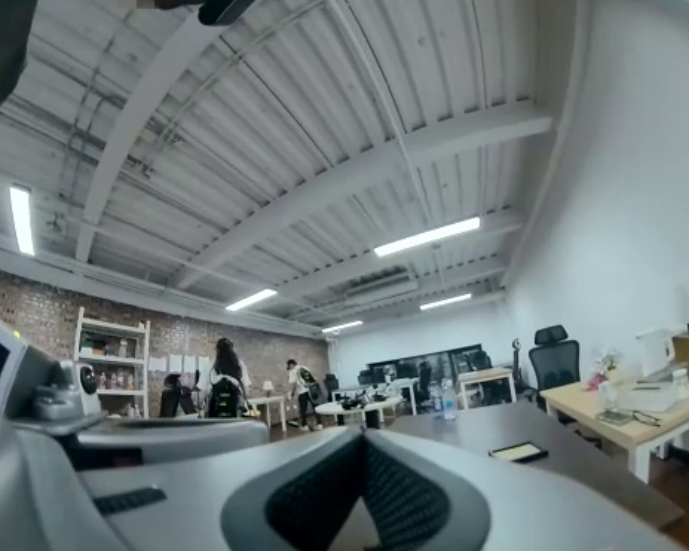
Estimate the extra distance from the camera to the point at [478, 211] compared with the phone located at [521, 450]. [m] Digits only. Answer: 2.54
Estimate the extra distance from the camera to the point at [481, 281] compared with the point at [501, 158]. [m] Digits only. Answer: 2.36
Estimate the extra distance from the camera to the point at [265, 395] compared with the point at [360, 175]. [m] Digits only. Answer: 2.43
